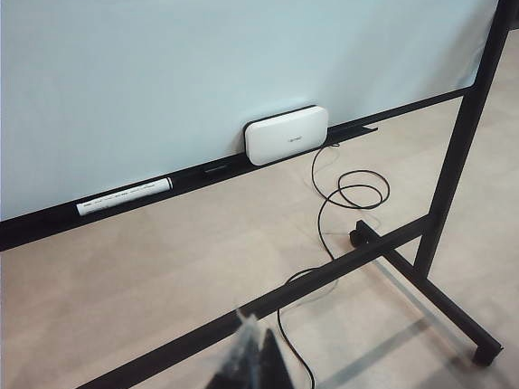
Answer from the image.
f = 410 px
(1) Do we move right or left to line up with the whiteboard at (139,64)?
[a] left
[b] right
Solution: [a] left
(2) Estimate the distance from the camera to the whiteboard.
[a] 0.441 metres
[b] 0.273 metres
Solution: [a] 0.441 metres
